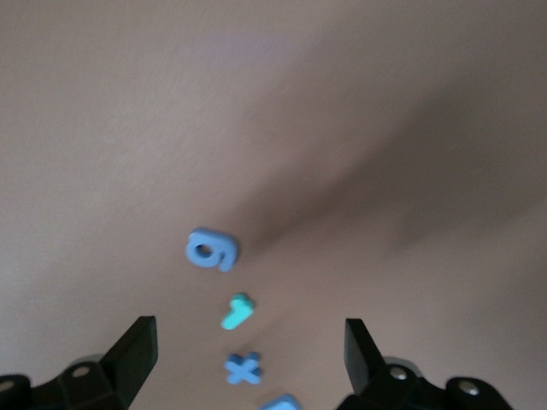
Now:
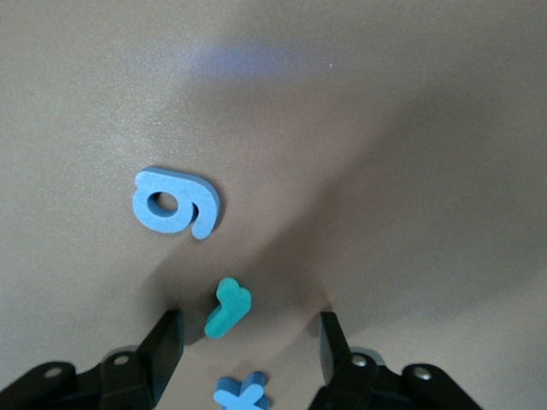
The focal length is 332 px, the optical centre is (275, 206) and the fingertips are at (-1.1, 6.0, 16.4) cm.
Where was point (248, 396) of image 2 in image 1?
[247, 366]
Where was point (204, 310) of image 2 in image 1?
[222, 313]
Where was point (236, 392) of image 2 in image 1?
[239, 363]
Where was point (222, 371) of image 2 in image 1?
[231, 350]
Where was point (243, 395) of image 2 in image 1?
[243, 366]
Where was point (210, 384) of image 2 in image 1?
[223, 357]
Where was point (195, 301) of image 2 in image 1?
[216, 307]
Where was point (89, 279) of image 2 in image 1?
[152, 294]
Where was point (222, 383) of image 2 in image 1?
[230, 357]
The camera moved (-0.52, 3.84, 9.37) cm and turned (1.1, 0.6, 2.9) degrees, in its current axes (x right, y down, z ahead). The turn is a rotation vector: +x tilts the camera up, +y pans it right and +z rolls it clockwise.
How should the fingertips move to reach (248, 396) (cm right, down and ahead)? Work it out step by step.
In image 1: (247, 366)
Lens distortion: small
With the camera's turn undone = (247, 366) rotated by (-1.1, -0.6, -2.9) degrees = (252, 375)
Shift in y = 375 − 396 = -21 px
Pixels from centre = 375 − 206 = 169 px
Depth = (focal length × move down − pixels from centre × move ahead) / shift = (332 × 3.84 − 169 × 9.37) / (-21) = (1274.88 − 1583.53) / (-21) = -308.65 / (-21) = 14.7 cm
Right of the camera = (x − centre x) × depth / focal length = (248 − 275) × 14.7 / 332 = -1.2 cm
Down from the camera = (y − centre y) × depth / focal length = (396 − 206) × 14.7 / 332 = 8.4 cm
From the fingertips = (right, down, depth) − fingertips = (-1.2, 8.4, 14.7) − (-1.1, 6.0, 16.4) = (-0.1, 2.4, -1.7) cm
Between the fingers? no
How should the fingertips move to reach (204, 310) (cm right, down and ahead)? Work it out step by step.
In image 1: (222, 313)
Lens distortion: small
With the camera's turn undone = (222, 313) rotated by (-1.1, -0.6, -2.9) degrees = (224, 323)
Shift in x = 224 − 204 = 20 px
Pixels from centre = 224 − 275 = -51 px
Depth = (focal length × move right − pixels from centre × move ahead) / shift = (332 × (-0.52) − (-51) × 9.37) / 20 = (-172.64 − (-477.87)) / 20 = 305.23 / 20 = 15.3 cm
Right of the camera = (x − centre x) × depth / focal length = (204 − 275) × 15.3 / 332 = -3.3 cm
Down from the camera = (y − centre y) × depth / focal length = (310 − 206) × 15.3 / 332 = 4.8 cm
From the fingertips = (right, down, depth) − fingertips = (-3.3, 4.8, 15.3) − (-1.1, 6.0, 16.4) = (-2.2, -1.2, -1.1) cm
Between the fingers? maybe
